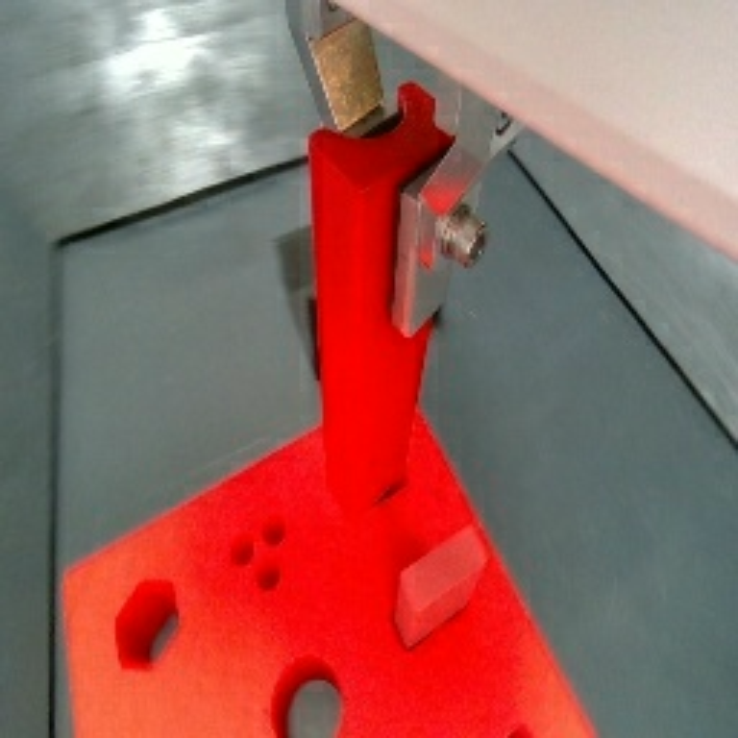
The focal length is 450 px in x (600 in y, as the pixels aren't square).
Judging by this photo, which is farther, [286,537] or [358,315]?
[286,537]

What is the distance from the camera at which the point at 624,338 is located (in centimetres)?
39.9

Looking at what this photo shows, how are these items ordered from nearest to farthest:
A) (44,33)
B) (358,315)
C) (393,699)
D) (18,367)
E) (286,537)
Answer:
1. (358,315)
2. (393,699)
3. (286,537)
4. (18,367)
5. (44,33)

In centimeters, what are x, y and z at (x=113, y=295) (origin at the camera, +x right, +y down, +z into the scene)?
(-23.5, -5.5, 42.8)

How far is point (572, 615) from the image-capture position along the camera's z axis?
0.293 m

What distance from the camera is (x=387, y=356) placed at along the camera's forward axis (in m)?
0.163

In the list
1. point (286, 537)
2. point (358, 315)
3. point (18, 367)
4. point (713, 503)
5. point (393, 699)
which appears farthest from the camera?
point (18, 367)

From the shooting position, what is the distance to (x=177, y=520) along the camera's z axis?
27.3cm

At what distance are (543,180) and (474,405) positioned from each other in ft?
0.777

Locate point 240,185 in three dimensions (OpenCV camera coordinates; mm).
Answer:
(-134, -156, 504)

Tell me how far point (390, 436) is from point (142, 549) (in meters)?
0.165

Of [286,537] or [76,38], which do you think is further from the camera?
[76,38]

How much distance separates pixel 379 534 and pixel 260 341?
19.0 centimetres

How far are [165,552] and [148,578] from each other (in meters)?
0.014

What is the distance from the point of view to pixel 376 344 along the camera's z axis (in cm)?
15.2

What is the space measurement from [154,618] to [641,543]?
328mm

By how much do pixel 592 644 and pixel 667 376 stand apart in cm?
19.5

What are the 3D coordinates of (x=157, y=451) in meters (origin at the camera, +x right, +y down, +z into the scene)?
(-0.159, 0.046, 0.352)

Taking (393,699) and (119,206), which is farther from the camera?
(119,206)

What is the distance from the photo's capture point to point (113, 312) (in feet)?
1.374

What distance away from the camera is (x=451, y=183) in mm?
110

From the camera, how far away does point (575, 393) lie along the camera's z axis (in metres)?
0.373

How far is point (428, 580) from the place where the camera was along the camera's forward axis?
0.205 m
